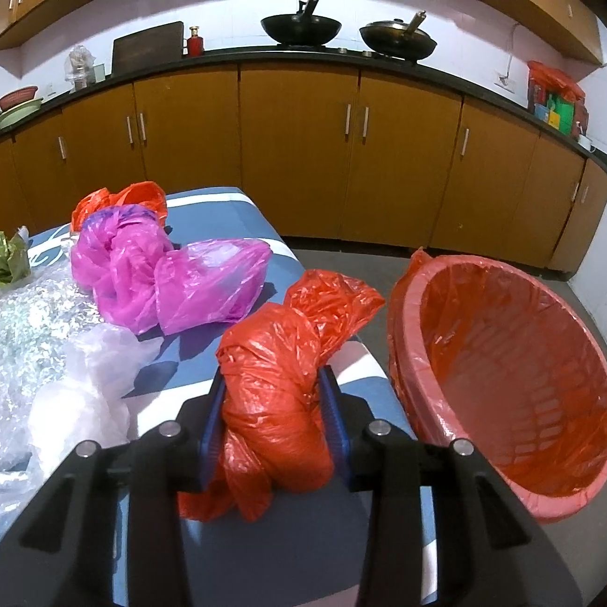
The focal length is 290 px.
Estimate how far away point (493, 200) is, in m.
0.85
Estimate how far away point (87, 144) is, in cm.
82.9
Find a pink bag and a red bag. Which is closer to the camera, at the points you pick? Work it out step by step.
Pink bag: at (210, 281), depth ≈ 16.3 cm
Red bag: at (148, 194), depth ≈ 20.5 cm
Comparison: 16.3 < 20.5
Closer to the camera: pink bag
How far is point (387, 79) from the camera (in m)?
0.64
